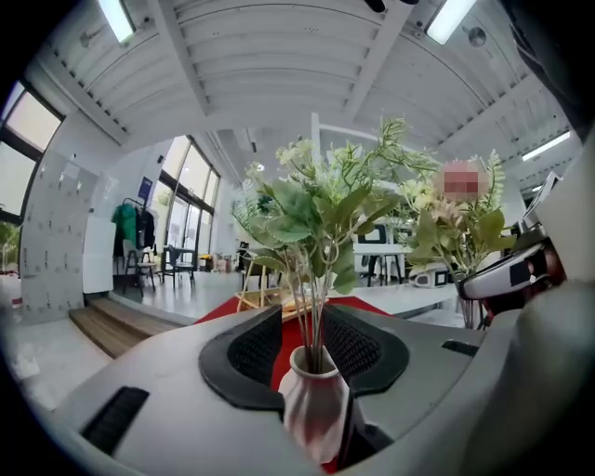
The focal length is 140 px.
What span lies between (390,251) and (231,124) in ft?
7.386

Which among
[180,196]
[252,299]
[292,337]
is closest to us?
[292,337]

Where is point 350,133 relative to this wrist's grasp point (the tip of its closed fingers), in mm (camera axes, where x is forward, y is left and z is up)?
(737, -348, 798)

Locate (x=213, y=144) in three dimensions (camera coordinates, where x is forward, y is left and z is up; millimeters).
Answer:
(3961, 3077, 3256)

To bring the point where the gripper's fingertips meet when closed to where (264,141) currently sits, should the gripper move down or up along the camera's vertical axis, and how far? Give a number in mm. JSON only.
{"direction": "up", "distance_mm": 3255}

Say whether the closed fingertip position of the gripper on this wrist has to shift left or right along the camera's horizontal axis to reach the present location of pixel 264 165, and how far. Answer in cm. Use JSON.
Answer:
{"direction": "left", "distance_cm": 153.2}

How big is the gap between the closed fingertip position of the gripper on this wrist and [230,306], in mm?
507

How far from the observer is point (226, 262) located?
4.763 m

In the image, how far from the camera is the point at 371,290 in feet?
3.758

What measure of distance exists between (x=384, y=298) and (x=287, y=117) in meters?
2.231

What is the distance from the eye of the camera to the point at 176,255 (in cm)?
216.3

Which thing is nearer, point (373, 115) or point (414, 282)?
point (414, 282)

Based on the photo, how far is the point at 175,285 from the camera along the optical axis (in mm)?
2098

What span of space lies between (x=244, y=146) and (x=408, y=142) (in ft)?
16.187

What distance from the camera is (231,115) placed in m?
1.366

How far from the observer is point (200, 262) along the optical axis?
13.715ft

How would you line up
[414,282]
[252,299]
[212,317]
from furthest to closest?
[414,282], [252,299], [212,317]

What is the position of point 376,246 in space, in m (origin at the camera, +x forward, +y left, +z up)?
(0.764, -0.442, -0.060)

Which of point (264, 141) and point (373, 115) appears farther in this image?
point (264, 141)

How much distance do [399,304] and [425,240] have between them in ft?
3.160

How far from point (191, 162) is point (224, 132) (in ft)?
4.741

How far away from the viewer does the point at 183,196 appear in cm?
342.6

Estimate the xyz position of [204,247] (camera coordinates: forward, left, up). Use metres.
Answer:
(4.570, 3.552, -0.414)

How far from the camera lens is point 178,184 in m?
3.090

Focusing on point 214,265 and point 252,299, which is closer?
point 252,299

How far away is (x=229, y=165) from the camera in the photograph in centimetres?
523.2

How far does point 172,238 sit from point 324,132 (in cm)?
444.9
